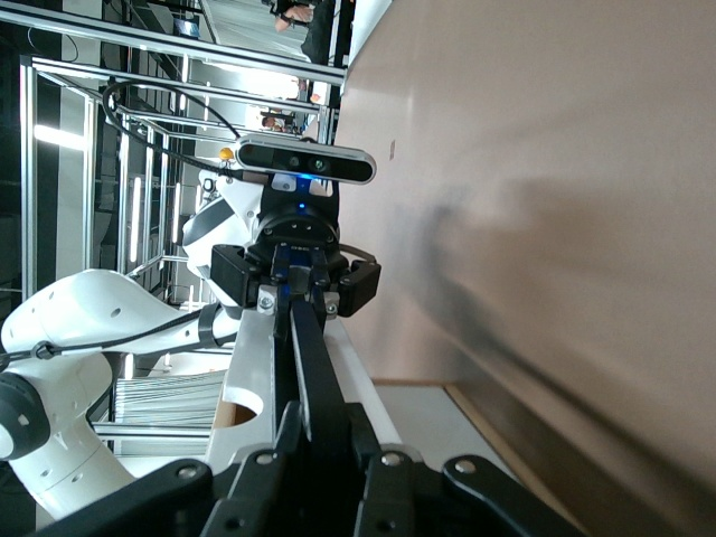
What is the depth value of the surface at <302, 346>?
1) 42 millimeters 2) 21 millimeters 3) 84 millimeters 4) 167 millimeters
4)
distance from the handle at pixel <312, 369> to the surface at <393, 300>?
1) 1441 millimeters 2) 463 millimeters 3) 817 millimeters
2)
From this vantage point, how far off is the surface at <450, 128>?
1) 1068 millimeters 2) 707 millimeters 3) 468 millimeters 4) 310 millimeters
3)
